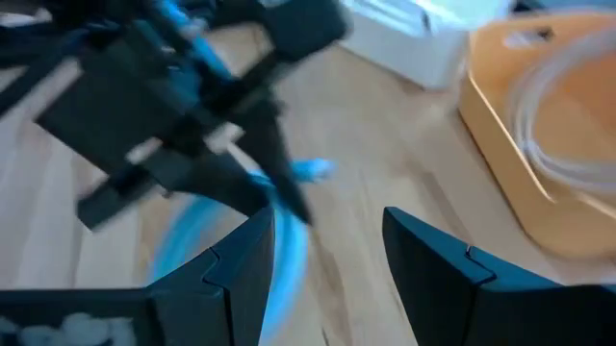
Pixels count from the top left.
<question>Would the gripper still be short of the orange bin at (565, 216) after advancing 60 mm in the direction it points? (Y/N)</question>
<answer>Y</answer>
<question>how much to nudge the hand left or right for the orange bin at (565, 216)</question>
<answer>Lining my fingers up with the orange bin at (565, 216) takes a sideways move of 153 mm right.</answer>
